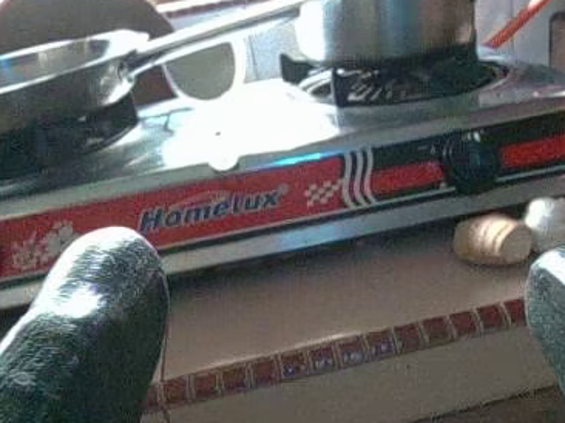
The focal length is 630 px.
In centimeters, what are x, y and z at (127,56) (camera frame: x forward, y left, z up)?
(57.8, 13.7, 13.8)

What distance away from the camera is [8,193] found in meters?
0.50

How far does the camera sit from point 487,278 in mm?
432

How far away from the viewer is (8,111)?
1.702ft

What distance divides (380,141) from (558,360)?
1.335ft

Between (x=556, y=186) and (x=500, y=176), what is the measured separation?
47 mm

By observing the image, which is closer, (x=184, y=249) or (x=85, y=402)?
(x=85, y=402)

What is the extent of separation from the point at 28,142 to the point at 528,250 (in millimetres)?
410

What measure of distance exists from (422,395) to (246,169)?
21.2 centimetres

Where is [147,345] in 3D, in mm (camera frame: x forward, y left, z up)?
(92, 20, -20)

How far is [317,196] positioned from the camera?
0.48 m

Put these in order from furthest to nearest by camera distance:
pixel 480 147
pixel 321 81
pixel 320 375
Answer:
pixel 321 81 > pixel 480 147 > pixel 320 375

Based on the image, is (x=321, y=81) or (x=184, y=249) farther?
(x=321, y=81)

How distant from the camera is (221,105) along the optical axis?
678 mm

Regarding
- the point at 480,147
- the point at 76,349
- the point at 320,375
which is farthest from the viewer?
the point at 480,147

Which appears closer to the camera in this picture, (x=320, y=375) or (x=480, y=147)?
(x=320, y=375)

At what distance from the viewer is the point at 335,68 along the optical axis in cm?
61.9

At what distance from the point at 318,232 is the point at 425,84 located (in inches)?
7.79

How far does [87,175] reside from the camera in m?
0.51

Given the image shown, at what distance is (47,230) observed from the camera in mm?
472

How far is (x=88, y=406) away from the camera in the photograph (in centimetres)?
7.1

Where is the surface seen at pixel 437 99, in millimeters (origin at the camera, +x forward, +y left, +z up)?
(549, -137, 99)

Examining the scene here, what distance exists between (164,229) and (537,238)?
0.898 feet
